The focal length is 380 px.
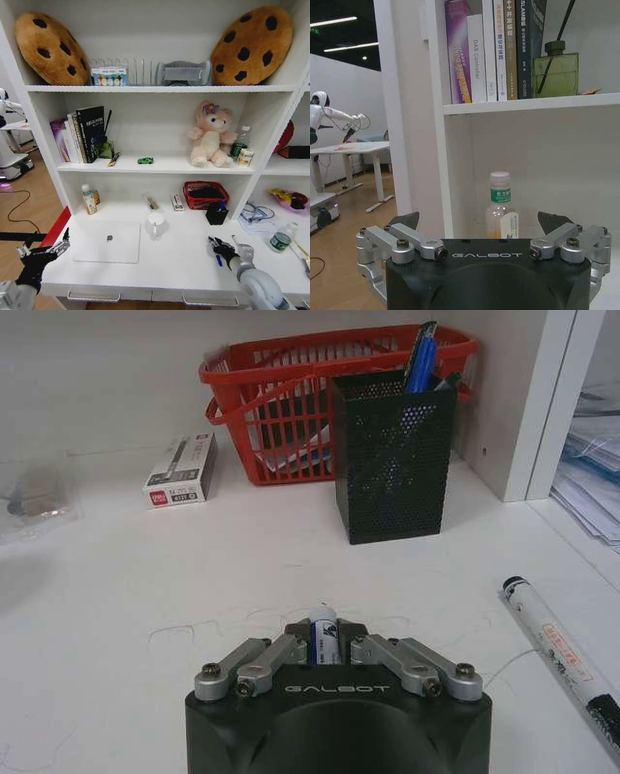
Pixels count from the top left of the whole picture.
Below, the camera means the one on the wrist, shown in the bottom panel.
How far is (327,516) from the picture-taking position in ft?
1.09

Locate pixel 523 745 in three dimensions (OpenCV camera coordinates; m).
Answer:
(0.096, 0.088, 0.165)

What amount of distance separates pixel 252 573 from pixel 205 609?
0.148 feet

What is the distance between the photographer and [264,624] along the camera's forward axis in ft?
0.78

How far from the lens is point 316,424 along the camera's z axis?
34.3cm

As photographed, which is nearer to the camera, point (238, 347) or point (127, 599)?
point (127, 599)

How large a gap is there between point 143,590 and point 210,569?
50mm

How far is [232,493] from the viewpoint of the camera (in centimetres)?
38.9

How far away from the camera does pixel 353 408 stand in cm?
23.6

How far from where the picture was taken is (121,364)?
466 millimetres

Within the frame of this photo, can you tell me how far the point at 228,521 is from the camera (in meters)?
0.34

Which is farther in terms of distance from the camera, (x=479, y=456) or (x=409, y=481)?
(x=479, y=456)

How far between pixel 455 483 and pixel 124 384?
0.42 metres

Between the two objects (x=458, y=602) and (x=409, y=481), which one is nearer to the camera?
(x=458, y=602)

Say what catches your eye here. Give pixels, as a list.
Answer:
- black mesh cup [392, 459]
- blue pen [321, 634]

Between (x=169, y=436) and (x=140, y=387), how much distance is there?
6.9 cm

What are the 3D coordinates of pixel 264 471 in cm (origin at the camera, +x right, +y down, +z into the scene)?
(-4.0, -7.3, 37.8)

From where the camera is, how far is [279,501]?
14.33 inches
